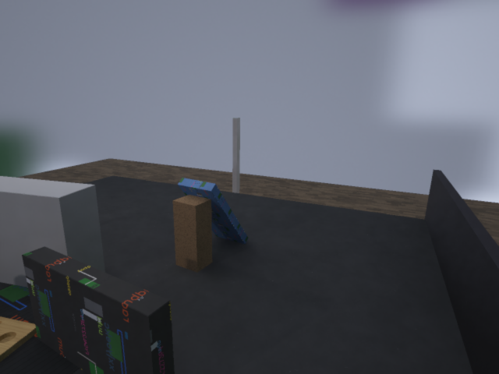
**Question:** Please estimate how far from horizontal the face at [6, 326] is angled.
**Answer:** ~0 degrees

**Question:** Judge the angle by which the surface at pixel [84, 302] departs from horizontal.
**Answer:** ~90 degrees

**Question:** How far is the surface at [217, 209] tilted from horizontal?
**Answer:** ~52 degrees

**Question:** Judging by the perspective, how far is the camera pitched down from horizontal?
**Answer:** ~16 degrees

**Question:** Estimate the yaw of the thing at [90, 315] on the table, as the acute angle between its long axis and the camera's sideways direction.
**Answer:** ~30 degrees

